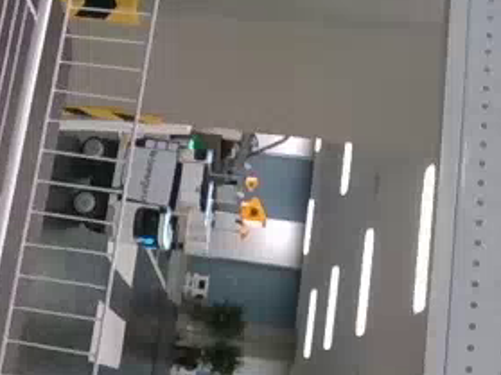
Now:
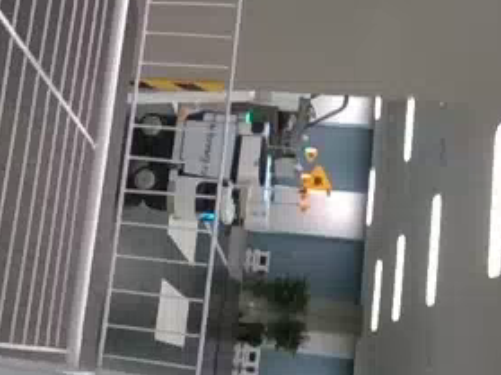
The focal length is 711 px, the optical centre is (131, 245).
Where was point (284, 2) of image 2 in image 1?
[219, 44]
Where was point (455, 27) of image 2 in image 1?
[380, 78]
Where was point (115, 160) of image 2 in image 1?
[19, 212]
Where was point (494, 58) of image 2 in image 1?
[416, 108]
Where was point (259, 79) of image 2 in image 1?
[195, 114]
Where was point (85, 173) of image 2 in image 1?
out of view
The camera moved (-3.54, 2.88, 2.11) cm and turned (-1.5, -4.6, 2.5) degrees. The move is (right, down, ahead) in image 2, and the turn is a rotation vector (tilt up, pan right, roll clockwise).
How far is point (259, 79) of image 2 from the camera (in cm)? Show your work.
Match in image 1: (195, 114)
Lens distortion: small
With the camera's turn undone = (195, 114) rotated by (1.5, 4.6, -2.5) degrees = (247, 89)
Shift in x = 247 - 259 = -12 px
Pixels from centre = 247 - 131 = 116 px
Depth = (focal length * move right - pixels from centre * move ahead) / shift = (711 * (-3.54) - 116 * 2.11) / (-12) = (-2516.94 - 244.76) / (-12) = -2761.7 / (-12) = 230.1 cm
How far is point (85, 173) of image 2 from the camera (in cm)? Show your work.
Match in image 1: out of view, so can't triangulate
Depth by eye: about 55.3 cm
